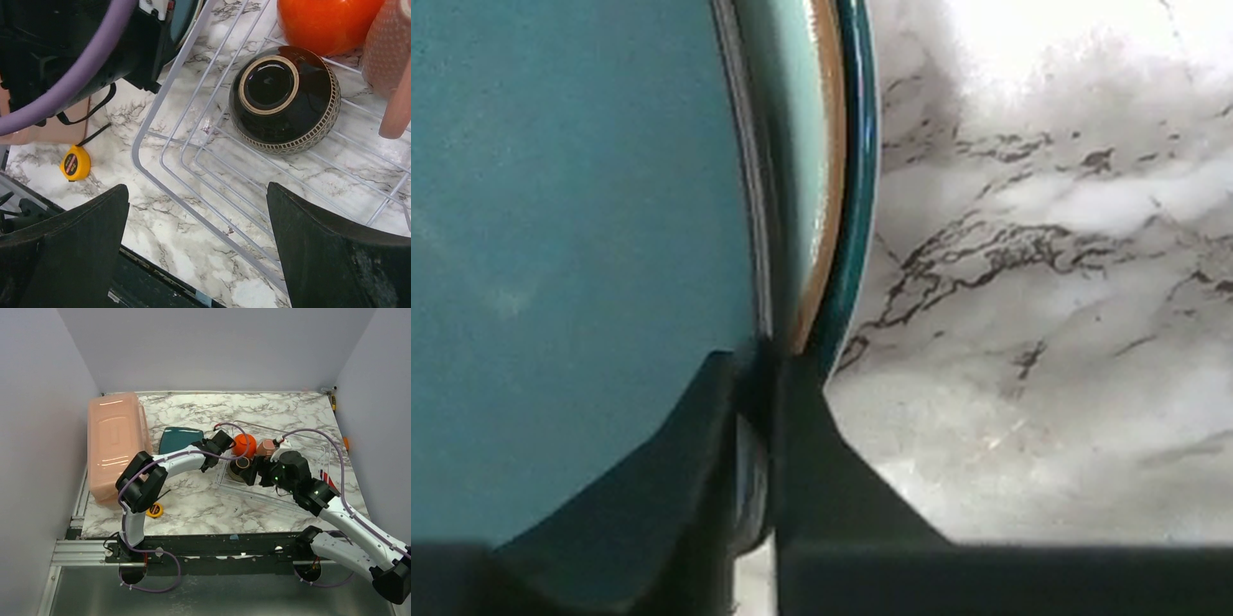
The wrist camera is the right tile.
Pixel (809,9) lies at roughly 5.6 inches from the camera.
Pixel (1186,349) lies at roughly 6.4 inches from the camera.
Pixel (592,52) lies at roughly 6.6 inches from the camera.
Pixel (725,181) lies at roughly 6.5 inches from the camera.
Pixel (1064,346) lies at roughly 6.7 inches from the camera.
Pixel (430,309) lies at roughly 7.6 inches from the camera.
